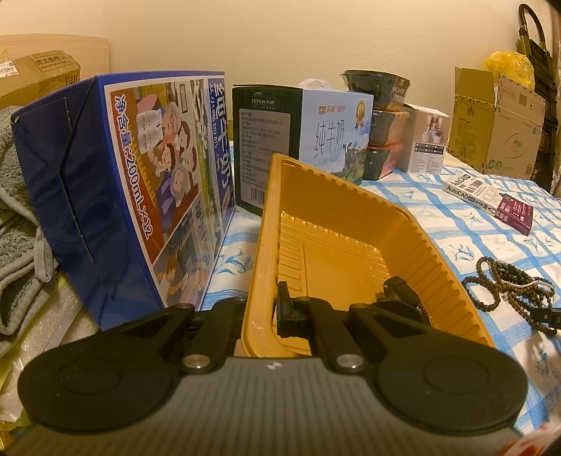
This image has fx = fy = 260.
> The ribbed mustard-yellow plastic tray seen at [403, 224] closer than 20 cm to the lens?
no
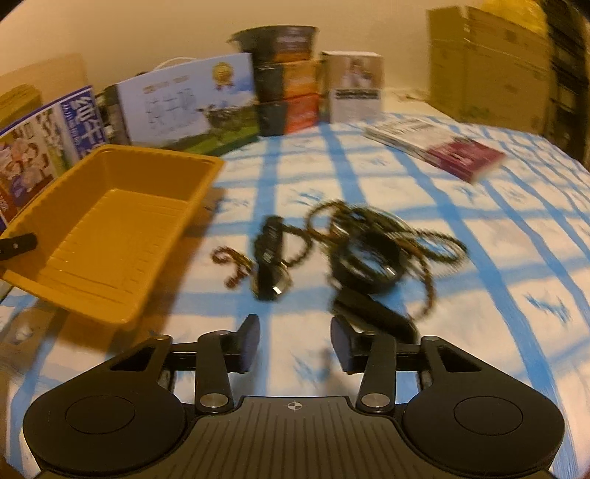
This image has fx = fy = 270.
> The book seen at [443, 147] closer than 30 cm to the lens?
no
